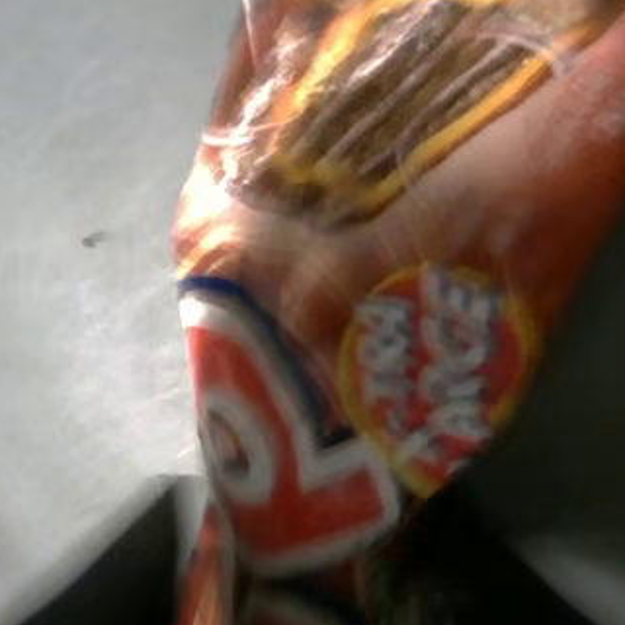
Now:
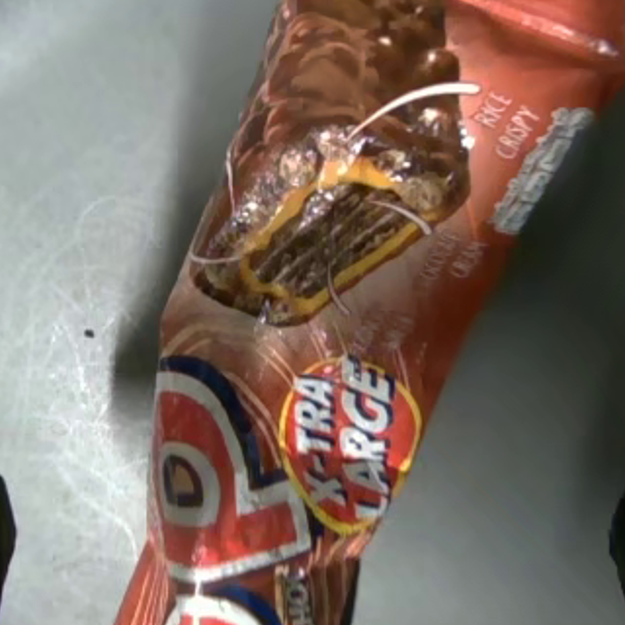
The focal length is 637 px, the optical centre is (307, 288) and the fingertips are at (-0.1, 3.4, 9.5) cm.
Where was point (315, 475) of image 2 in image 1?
[390, 431]
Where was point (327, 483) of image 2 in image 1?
[409, 438]
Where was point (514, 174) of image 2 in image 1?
out of view
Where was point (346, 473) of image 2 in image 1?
[432, 423]
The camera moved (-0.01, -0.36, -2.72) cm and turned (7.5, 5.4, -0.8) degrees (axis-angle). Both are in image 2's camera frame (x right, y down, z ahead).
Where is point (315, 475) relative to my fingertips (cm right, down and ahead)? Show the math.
Same point in image 1: (390, 431)
Lens distortion: small
Corrected for the turn = (390, 431) rotated by (-7.5, -5.4, 0.8) degrees = (329, 521)
Disparity in y = 521 - 475 = 46 px
Pixels from centre = 521 - 288 = 233 px
Depth = (focal length * move down - pixels from centre * move ahead) / disparity = (637 * (-0.36) - 233 * (-2.72)) / 46 = (-229.32 - (-633.76)) / 46 = 404.44 / 46 = 8.8 cm
Right of the camera = (x - centre x) * depth / focal length = (315 - 307) * 8.8 / 637 = 0.1 cm
Down from the camera = (y - centre y) * depth / focal length = (475 - 288) * 8.8 / 637 = 2.6 cm
Offset = (right, down, depth) - fingertips = (0.1, 2.6, 8.8) - (-0.1, 3.4, 9.5) = (0.2, -0.8, -0.7) cm
Is that point where the fingertips would close? maybe
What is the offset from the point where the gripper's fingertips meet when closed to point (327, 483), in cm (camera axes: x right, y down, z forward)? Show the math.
Same point in image 1: (409, 438)
Lens distortion: small
Corrected for the turn = (409, 438) rotated by (-7.5, -5.4, 0.8) degrees = (348, 528)
Disparity in y = 528 - 483 = 45 px
Pixels from centre = 528 - 288 = 240 px
Depth = (focal length * move down - pixels from centre * move ahead) / disparity = (637 * (-0.36) - 240 * (-2.72)) / 45 = (-229.32 - (-652.8)) / 45 = 423.48 / 45 = 9.4 cm
Right of the camera = (x - centre x) * depth / focal length = (327 - 307) * 9.4 / 637 = 0.3 cm
Down from the camera = (y - centre y) * depth / focal length = (483 - 288) * 9.4 / 637 = 2.9 cm
Offset = (right, down, depth) - fingertips = (0.3, 2.9, 9.4) - (-0.1, 3.4, 9.5) = (0.4, -0.5, -0.1) cm
Is that point where the fingertips would close? yes
